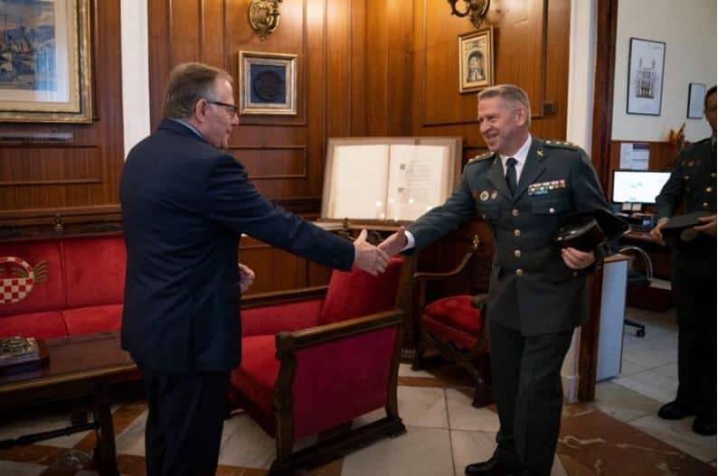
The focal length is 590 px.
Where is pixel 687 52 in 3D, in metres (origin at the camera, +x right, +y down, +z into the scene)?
(2.95, -1.66, 5.27)

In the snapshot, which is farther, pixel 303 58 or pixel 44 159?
pixel 303 58

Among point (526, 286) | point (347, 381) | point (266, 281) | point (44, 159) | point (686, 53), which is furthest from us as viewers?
point (686, 53)

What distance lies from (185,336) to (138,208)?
38 centimetres

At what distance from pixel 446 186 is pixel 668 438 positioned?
1.86m

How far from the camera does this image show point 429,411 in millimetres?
3100

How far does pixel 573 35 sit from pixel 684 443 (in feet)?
6.78

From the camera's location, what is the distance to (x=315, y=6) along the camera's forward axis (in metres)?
4.28

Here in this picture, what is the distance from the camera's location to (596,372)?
3316 millimetres

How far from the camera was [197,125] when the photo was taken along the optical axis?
174 cm

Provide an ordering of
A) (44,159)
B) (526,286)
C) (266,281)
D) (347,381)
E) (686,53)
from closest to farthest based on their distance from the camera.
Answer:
(526,286) < (347,381) < (44,159) < (266,281) < (686,53)

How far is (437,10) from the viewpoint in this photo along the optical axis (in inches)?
159

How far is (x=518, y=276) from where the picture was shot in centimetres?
216

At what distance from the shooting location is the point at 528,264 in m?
2.13

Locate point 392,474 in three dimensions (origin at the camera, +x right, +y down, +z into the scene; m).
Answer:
(0.14, 1.00, 2.48)

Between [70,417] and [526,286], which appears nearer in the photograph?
[526,286]

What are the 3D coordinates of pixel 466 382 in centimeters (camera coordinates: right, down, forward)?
(64, 86, 350)

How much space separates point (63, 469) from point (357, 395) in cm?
129

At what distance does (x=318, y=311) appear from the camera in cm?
311

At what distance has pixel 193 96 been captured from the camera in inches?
67.6

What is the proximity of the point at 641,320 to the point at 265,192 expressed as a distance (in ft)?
10.5

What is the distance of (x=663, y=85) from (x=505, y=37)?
2.60m

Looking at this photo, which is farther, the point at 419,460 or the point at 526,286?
the point at 419,460
